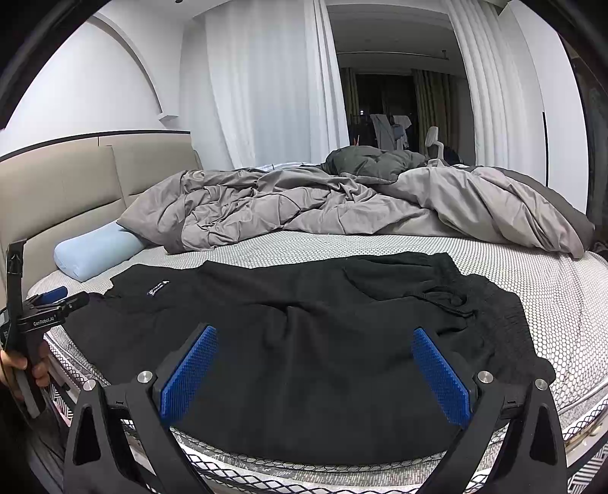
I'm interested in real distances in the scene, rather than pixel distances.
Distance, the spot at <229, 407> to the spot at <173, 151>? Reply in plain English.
That's roughly 270.3 centimetres.
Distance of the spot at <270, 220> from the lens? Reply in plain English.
That's 88.9 centimetres.
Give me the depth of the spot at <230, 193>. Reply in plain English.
It's roughly 109.6 centimetres from the lens.
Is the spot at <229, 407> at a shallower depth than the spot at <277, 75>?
Yes.
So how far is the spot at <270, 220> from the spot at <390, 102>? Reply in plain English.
Somewhere around 472.0 centimetres.
